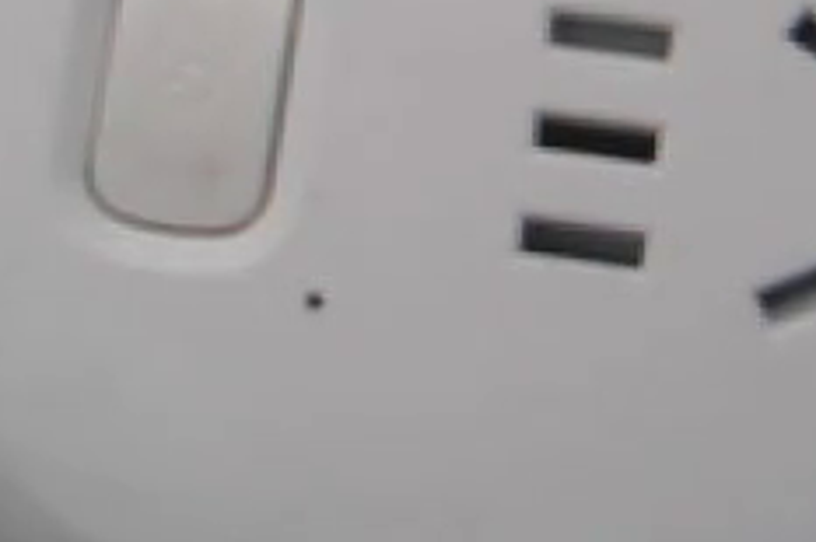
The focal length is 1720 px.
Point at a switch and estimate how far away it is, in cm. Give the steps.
Position in the image: (208, 8)
Opposite edges: (106, 72), (282, 99)
Apparent size = √((282 - 106)² + (99 - 72)²) = 178 px
Physical size ≈ 1.0 cm
Distance from the camera = focal length · physical size / apparent size = 1720 · 1.0 / 178 = 9.7 cm
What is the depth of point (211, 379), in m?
0.097
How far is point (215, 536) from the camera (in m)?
0.096
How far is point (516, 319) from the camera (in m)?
0.097
